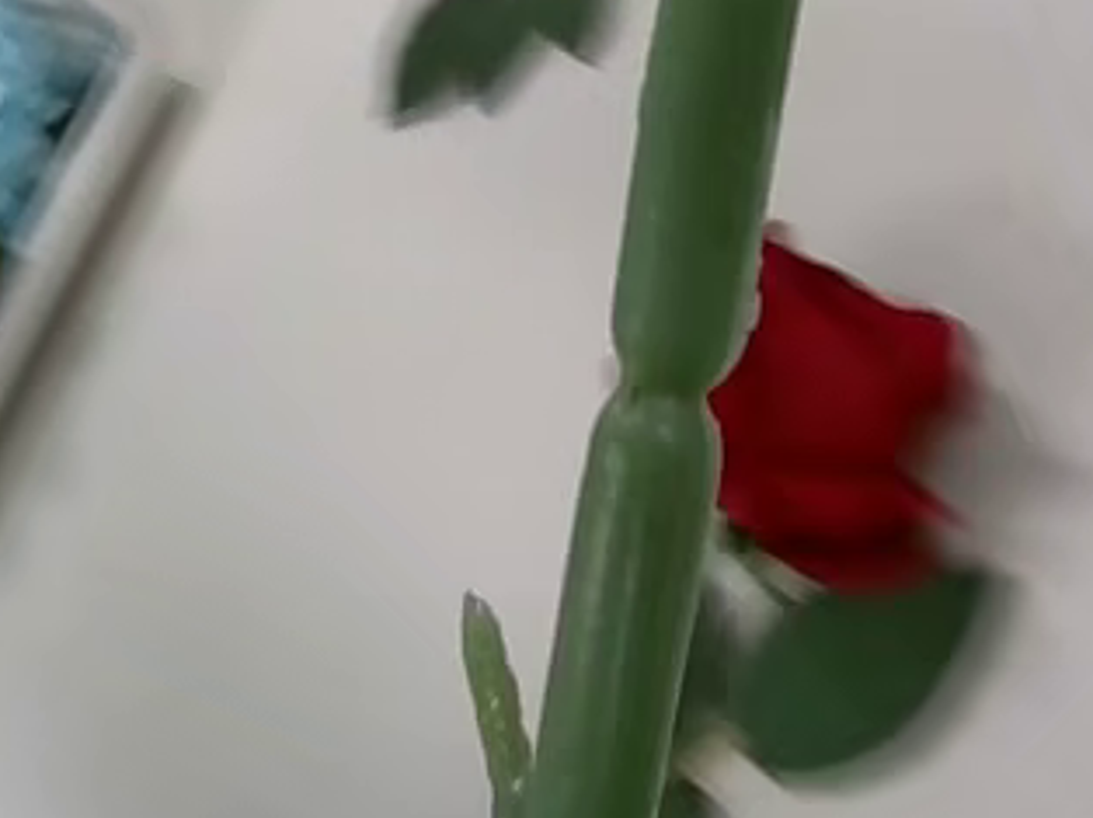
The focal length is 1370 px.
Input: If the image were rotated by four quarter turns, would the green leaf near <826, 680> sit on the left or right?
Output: right
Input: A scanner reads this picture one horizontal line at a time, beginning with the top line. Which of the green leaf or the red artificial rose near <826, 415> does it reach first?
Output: the red artificial rose
